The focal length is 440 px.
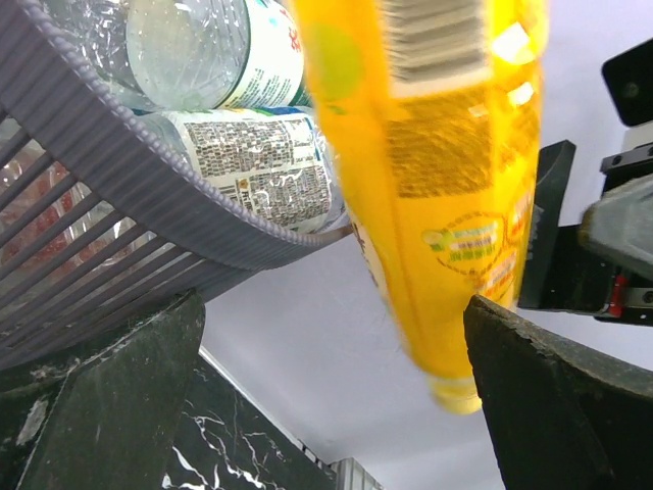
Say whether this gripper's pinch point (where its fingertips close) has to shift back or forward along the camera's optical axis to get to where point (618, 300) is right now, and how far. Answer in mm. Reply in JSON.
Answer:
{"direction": "forward", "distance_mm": 54}

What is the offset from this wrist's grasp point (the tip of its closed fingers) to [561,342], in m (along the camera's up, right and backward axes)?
(-0.002, 0.052, 0.051)

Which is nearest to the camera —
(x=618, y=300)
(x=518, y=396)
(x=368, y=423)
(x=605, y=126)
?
(x=518, y=396)

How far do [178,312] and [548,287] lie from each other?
194 millimetres

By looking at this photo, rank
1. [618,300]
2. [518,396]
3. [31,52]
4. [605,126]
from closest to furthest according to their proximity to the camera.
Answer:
[31,52] < [518,396] < [618,300] < [605,126]

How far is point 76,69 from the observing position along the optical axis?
80 mm

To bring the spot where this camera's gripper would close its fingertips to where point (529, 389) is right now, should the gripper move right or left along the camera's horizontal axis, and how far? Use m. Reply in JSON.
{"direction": "right", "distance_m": 0.043}

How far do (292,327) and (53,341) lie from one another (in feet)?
1.232

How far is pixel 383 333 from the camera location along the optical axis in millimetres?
517

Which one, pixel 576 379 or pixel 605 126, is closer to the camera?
pixel 576 379

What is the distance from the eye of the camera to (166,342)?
12.1cm

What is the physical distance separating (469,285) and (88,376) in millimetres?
100

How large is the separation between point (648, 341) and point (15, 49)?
0.622 metres

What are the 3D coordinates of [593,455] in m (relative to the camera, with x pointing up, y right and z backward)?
(-0.035, 0.044, -0.071)

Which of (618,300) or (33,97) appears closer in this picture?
(33,97)

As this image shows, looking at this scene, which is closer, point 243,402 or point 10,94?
point 10,94

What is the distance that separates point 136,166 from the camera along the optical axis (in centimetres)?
9.0

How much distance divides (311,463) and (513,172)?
55.6 cm

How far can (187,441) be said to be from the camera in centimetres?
42.7

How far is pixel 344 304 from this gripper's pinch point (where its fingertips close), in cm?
35.3

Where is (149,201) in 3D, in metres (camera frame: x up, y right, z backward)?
(0.009, -0.038, -0.096)

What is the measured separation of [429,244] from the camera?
4.85 inches

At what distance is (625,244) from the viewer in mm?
129

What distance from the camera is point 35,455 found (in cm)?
7.0

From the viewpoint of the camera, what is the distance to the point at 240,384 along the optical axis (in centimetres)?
53.3

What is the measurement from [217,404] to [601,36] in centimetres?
50.8

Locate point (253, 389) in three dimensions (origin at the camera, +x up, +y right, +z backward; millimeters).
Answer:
(-178, -90, -544)
